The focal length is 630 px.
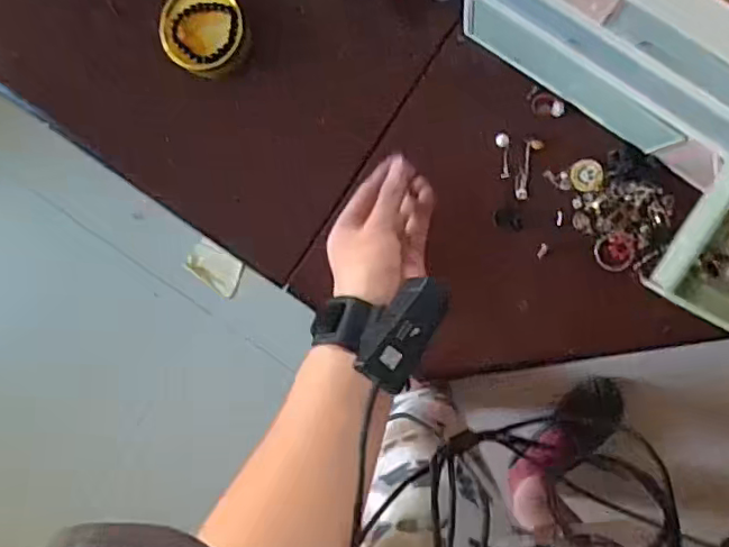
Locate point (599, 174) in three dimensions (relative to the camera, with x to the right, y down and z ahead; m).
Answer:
(0.221, -0.093, 0.588)

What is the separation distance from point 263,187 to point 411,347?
0.32 metres

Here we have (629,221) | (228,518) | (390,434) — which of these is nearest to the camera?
(228,518)

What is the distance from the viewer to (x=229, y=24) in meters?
0.60

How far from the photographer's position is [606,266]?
0.60 metres

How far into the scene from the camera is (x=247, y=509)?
1.134 ft

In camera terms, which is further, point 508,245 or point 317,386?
point 508,245

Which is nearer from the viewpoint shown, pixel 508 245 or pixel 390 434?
pixel 508 245

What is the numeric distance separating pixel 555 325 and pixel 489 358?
2.83 inches

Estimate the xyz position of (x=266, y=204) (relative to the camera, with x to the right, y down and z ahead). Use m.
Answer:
(-0.100, -0.070, 0.641)

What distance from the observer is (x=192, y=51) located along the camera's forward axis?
0.61 meters

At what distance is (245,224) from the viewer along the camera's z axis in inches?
25.52

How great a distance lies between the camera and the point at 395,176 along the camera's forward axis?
46.6 cm

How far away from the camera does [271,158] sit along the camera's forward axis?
0.63 m

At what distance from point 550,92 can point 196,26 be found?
34.5 centimetres

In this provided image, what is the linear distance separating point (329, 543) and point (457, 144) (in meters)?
0.39

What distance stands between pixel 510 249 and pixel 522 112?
0.13m

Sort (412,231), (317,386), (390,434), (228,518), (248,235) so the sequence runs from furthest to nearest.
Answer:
(390,434), (248,235), (412,231), (317,386), (228,518)

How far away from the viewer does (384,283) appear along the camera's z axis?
43.0cm

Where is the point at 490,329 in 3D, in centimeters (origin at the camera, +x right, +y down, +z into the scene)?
(12.2, 5.4, 60.9)

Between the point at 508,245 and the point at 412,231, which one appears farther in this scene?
the point at 508,245

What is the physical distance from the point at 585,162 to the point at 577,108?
0.166ft

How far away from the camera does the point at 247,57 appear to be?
61.3 cm
